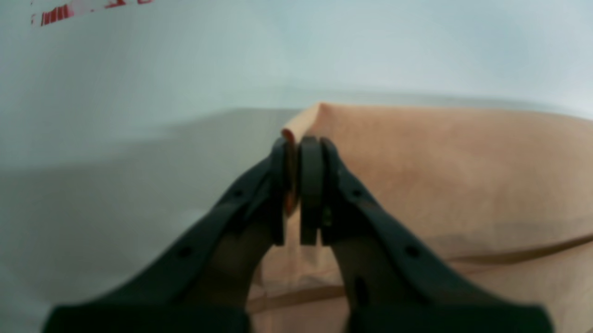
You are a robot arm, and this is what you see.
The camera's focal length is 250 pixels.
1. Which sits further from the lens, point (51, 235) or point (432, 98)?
point (51, 235)
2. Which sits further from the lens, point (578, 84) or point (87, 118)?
point (87, 118)
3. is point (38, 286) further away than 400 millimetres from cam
no
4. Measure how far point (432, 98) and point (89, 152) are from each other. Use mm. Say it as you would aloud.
two hundred ten millimetres
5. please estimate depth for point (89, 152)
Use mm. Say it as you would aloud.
one hundred fifty-nine millimetres
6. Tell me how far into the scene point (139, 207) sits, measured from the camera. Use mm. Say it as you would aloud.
one hundred sixty-one millimetres
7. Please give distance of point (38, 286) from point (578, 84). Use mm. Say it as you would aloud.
three hundred sixty-three millimetres
